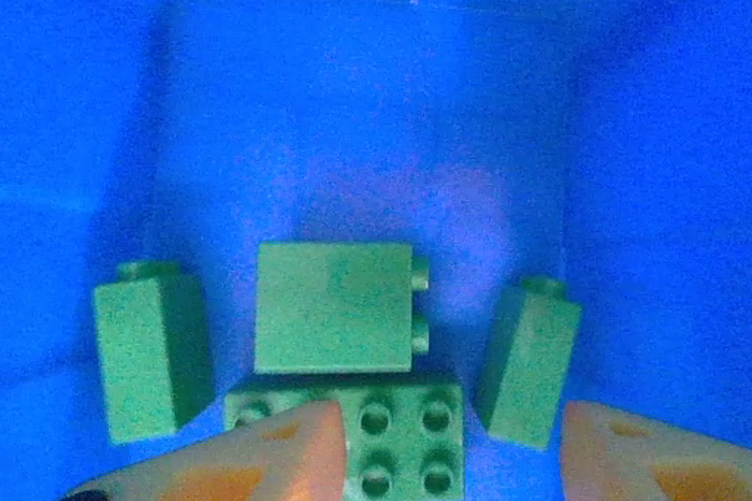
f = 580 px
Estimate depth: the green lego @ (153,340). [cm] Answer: Approximately 13.8 cm.
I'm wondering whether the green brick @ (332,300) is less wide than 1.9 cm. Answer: No
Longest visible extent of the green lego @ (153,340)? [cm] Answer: I make the green lego @ (153,340) about 4.5 cm.
